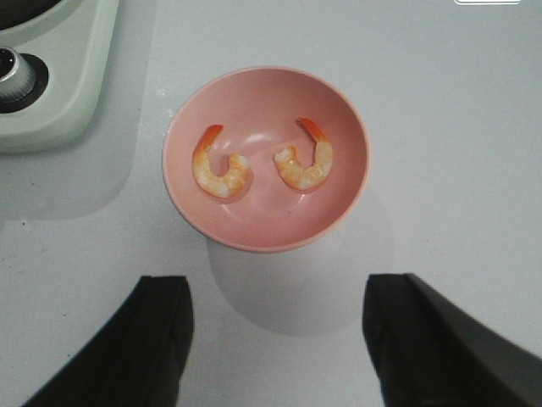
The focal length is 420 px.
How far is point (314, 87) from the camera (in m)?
0.30
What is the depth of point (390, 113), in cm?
35.0
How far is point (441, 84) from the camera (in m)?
0.36
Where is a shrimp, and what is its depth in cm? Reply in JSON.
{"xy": [226, 186], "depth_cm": 31.0}
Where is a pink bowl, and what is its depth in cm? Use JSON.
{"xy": [258, 102], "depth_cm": 31.5}
